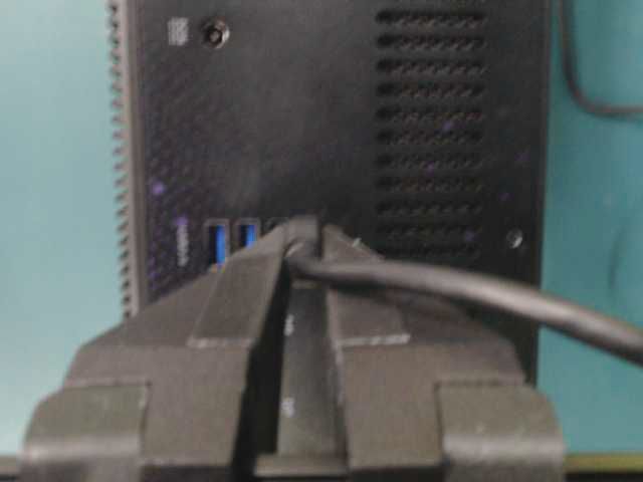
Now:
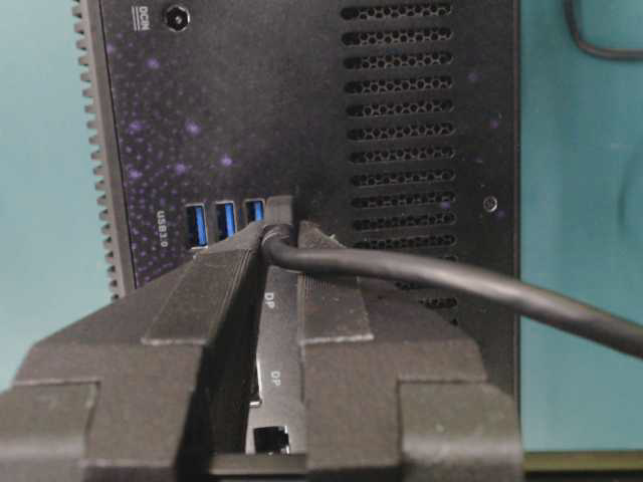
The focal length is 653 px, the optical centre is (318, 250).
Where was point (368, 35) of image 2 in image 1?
[402, 63]
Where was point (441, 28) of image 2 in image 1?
[473, 62]
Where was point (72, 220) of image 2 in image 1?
[65, 246]
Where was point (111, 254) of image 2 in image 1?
[126, 269]
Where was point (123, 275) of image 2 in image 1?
[138, 291]
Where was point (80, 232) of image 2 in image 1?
[73, 259]
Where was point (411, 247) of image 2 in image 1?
hidden
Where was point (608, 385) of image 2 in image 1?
[599, 441]
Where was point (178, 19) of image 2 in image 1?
[213, 37]
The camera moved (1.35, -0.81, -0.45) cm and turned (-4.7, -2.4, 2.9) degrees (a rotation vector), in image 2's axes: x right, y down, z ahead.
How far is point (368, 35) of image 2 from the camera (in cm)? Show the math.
Match in image 1: (402, 63)
Lens distortion: small
With the camera's turn undone = (402, 63) rotated by (4.7, 2.4, -2.9) degrees = (421, -3)
Disparity in x = 421 - 368 = 53 px
Pixels from centre = 421 - 318 = 103 px
Depth = (focal length * move right - pixels from centre * move ahead) / disparity = (653 * 1.35 - 103 * (-0.45)) / 53 = (881.55 - (-46.35)) / 53 = 927.9 / 53 = 17.5 cm
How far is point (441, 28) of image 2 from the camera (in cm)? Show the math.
Match in image 1: (473, 62)
Lens distortion: small
With the camera's turn undone = (473, 62) rotated by (4.7, 2.4, -2.9) degrees = (496, -9)
Disparity in x = 496 - 441 = 55 px
Pixels from centre = 496 - 318 = 178 px
Depth = (focal length * move right - pixels from centre * move ahead) / disparity = (653 * 1.35 - 178 * (-0.45)) / 55 = (881.55 - (-80.1)) / 55 = 961.65 / 55 = 17.5 cm
